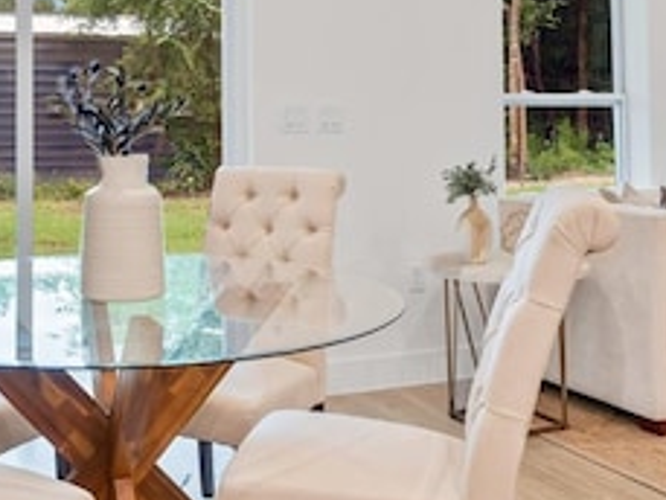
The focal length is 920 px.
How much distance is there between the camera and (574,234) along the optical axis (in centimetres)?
166

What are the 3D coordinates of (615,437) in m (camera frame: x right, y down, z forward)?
(0.98, 0.64, 3.58)

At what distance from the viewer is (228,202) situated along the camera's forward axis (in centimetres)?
289

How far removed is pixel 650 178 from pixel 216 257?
9.32ft

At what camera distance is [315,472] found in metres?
1.81

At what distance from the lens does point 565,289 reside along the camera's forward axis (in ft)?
5.53

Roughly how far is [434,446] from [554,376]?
2.18m

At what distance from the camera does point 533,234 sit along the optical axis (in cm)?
189

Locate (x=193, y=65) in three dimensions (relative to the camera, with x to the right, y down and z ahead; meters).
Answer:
(-0.60, -0.79, 3.82)

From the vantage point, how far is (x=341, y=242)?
3919mm

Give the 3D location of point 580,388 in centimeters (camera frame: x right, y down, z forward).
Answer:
(94, 51, 389)

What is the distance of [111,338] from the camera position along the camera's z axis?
5.80ft

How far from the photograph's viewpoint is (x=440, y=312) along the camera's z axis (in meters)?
4.23

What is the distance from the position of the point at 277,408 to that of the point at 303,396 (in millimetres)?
149

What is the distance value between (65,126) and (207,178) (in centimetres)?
69

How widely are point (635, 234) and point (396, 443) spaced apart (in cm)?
188

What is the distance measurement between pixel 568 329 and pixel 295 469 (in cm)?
228

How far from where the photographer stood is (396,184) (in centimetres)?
406
